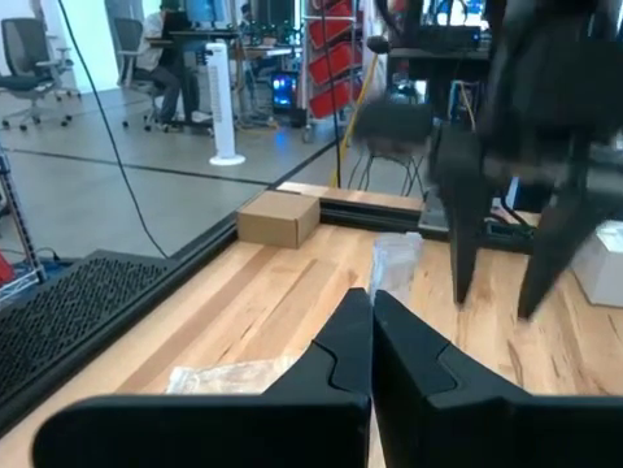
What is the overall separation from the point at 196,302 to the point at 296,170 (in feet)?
9.580

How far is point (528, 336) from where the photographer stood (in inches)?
18.69

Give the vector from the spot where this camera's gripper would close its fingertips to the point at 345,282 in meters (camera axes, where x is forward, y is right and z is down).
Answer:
(0.474, 0.033, 0.048)

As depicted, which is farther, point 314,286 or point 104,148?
point 104,148

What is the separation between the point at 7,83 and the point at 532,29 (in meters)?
5.844

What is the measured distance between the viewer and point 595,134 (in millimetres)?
182

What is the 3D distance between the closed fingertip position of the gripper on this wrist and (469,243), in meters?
0.132

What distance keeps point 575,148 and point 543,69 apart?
45 millimetres

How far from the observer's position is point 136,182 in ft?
10.465

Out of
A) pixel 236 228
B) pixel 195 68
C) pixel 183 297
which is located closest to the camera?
pixel 183 297

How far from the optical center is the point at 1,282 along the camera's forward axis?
1.160 m

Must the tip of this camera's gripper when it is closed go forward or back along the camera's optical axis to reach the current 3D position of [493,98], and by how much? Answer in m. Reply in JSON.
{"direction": "forward", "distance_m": 0.104}

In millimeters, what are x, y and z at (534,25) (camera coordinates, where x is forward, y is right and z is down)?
(201, 109, -102)

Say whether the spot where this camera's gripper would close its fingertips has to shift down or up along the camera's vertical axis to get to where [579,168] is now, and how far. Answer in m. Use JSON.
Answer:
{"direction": "up", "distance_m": 0.053}

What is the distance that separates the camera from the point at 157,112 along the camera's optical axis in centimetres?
452.8

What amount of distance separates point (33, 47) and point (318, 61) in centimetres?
346.2

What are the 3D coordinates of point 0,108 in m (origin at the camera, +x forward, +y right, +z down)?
(4.827, -3.485, -1.404)

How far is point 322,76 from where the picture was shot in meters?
3.757

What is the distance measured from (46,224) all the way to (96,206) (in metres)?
0.327

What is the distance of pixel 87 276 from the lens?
0.884 metres

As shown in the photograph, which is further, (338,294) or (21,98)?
(21,98)

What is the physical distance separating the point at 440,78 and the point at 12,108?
546.1cm

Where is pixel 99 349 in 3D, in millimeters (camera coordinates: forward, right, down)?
(458, -228, 124)

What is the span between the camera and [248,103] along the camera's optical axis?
487.7 cm

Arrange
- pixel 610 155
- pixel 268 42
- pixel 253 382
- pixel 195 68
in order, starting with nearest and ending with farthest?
pixel 610 155
pixel 253 382
pixel 195 68
pixel 268 42

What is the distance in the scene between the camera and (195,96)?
4.397 metres

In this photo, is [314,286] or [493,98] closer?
[493,98]
